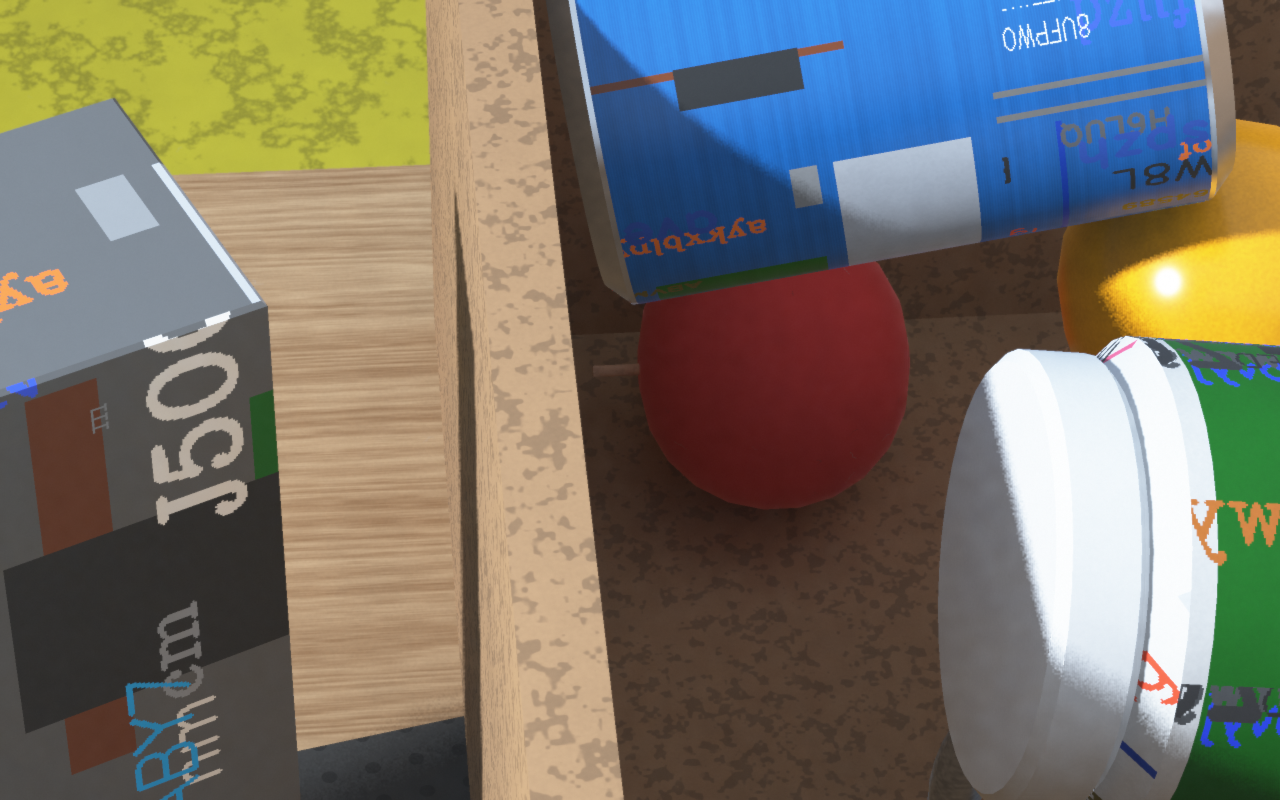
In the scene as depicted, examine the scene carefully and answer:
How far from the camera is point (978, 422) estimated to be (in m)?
0.632

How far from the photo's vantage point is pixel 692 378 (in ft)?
2.642

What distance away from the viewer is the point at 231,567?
24.65 inches

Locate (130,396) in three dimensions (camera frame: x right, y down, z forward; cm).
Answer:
(-7.9, -0.1, 59.1)

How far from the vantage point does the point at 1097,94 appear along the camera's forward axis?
625 millimetres

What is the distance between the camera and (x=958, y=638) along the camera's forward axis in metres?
0.636

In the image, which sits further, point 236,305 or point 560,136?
point 560,136

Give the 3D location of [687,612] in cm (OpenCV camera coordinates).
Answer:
(1.0, 4.6, 81.9)

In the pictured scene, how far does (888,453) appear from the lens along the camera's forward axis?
33.74 inches

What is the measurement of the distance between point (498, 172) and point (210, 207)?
13.66 inches

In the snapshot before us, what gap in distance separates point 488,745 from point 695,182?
103mm

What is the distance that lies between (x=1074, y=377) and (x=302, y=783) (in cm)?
24.4

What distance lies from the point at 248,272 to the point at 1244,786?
37.3cm

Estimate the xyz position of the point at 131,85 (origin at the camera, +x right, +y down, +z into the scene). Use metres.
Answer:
(-0.323, -0.200, 2.410)

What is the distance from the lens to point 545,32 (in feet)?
2.706

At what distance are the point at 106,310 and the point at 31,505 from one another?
0.033m

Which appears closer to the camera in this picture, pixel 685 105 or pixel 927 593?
pixel 685 105

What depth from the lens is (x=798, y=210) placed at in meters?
0.635

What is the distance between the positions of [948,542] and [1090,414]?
2.37 inches

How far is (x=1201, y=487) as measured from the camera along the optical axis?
584mm
